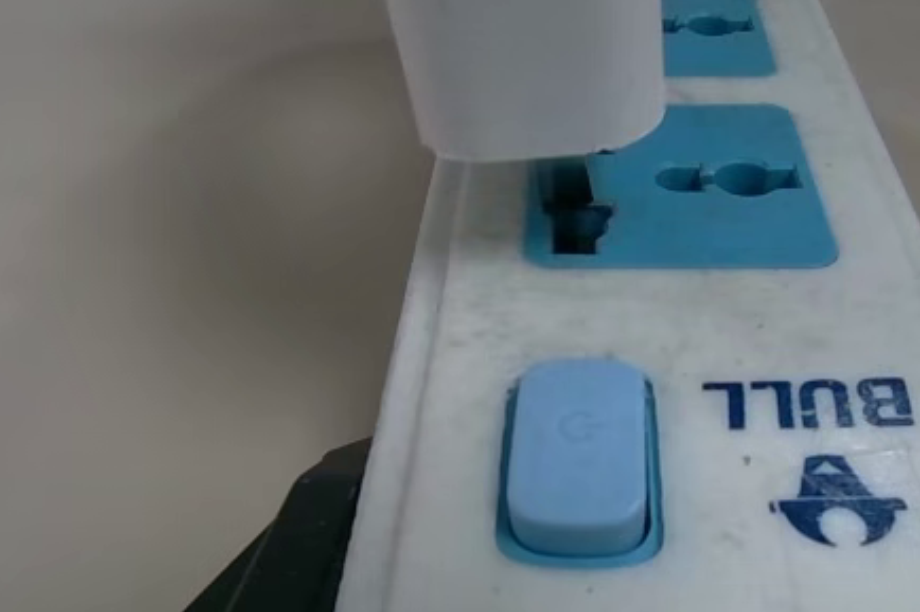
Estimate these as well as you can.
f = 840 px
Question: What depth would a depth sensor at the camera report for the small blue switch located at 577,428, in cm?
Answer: Close to 6.8 cm.

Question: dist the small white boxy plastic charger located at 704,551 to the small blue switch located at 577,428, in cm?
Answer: roughly 1.4 cm

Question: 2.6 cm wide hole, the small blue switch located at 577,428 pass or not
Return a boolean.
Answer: true

